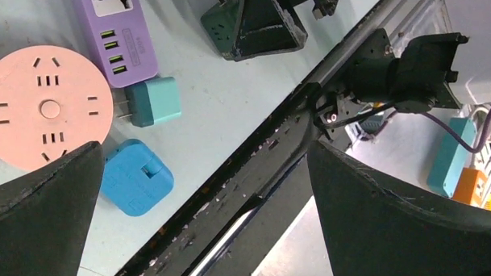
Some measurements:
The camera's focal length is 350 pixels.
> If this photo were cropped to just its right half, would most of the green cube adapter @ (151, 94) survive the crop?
no
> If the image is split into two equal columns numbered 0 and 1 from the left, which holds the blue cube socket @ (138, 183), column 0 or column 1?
column 0
